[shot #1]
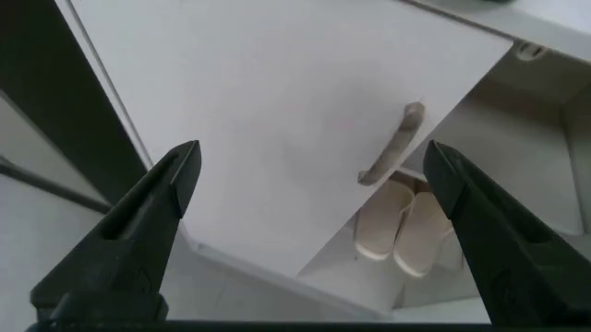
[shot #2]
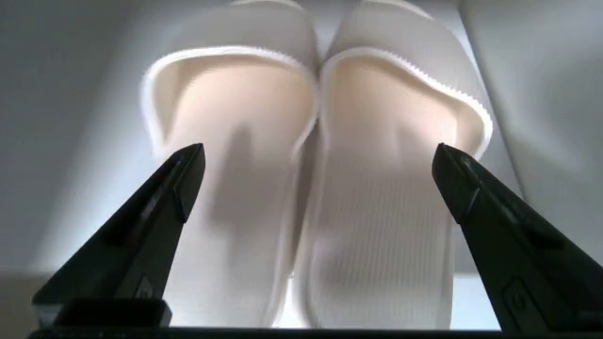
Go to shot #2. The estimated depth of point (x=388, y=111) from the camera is 16.1 centimeters.
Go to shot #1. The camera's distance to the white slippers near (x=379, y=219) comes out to 58.8 centimeters.
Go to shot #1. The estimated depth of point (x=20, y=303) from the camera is 73.2 centimeters.
